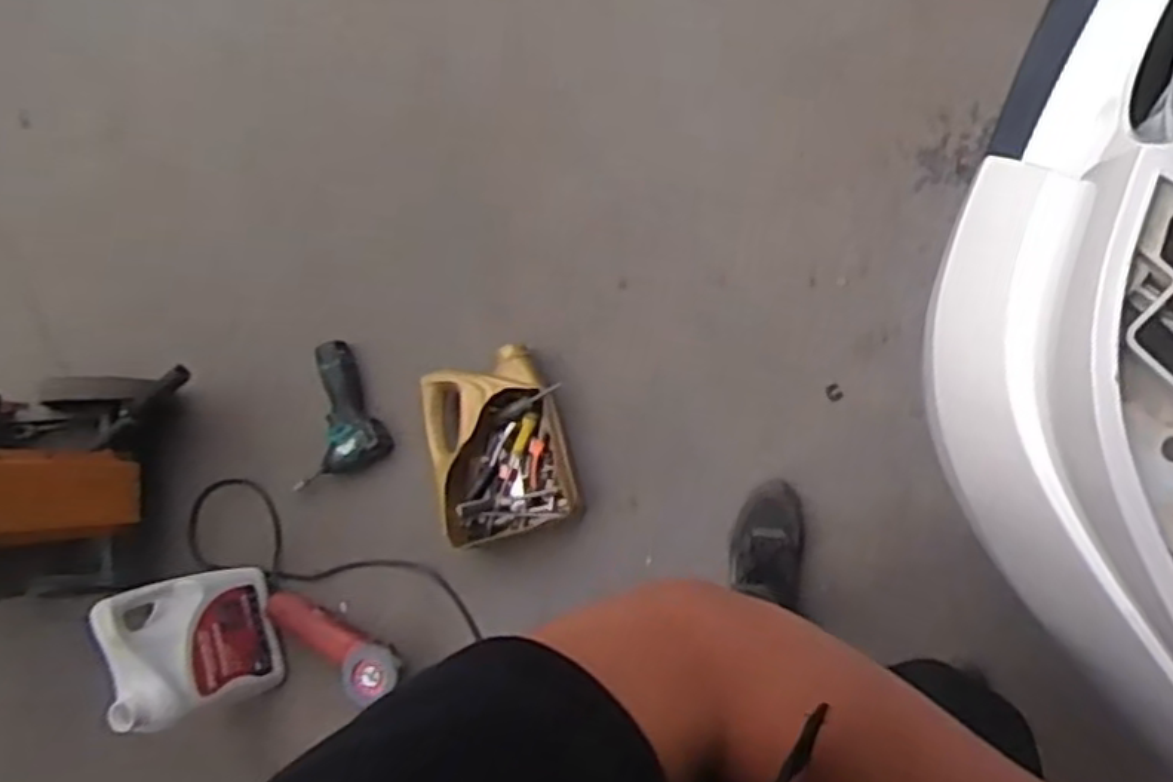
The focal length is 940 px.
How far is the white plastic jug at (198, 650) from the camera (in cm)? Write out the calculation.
Edges: (107, 668), (275, 629)
True size ≈ 26.4 cm
Size in the image = √((275 − 107)² + (668 − 629)²) = 172 px
Distance from the camera = focal length × true size / size in the image = 940 × 26.4 / 172 = 144.3 cm
